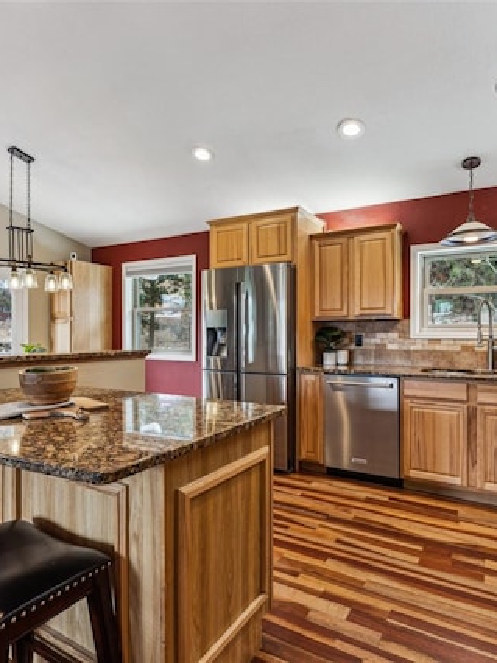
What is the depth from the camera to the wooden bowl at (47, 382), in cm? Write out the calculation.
Edge pixels: (19, 383), (77, 380)
True span across the view ≈ 23.1 cm
Span in pixels = √((77 − 19)² + (383 − 380)²) = 58 px
Focal length ≈ 420 px
Distance = focal length × true span ÷ span in pixels = 420 × 23.1 ÷ 58 = 167.3 cm
